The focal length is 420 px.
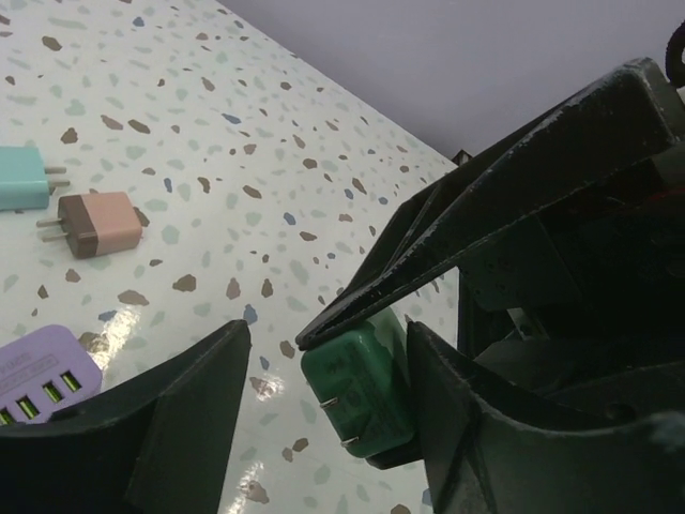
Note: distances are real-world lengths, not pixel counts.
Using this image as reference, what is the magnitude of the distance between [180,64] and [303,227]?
0.237m

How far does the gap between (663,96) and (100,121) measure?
1.354 feet

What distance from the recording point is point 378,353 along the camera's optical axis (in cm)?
13.5

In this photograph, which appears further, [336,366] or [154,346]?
[154,346]

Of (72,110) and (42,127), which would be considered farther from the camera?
(72,110)

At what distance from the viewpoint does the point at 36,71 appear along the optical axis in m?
0.363

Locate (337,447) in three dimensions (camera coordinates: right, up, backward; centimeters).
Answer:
(-0.9, -14.6, -32.5)

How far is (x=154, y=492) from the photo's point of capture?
73 millimetres

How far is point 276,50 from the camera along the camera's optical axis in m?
0.584

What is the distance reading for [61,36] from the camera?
39.7 cm

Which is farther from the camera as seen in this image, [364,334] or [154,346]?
[154,346]

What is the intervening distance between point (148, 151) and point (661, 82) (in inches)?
15.20

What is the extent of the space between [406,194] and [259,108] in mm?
215

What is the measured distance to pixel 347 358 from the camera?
135 mm

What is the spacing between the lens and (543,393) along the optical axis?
0.410ft

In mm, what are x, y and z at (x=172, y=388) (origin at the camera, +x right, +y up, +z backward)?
(-36, -26, -85)

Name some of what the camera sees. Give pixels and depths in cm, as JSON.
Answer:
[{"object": "green plug", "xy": [359, 396], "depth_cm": 13.5}, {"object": "teal plug", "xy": [21, 177], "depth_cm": 28.1}, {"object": "prongs", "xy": [347, 440], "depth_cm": 13.9}, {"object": "pink plug", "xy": [102, 223], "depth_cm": 29.4}, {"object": "purple charger", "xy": [43, 369], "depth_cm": 22.8}]

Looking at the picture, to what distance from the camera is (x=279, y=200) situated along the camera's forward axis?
433 millimetres
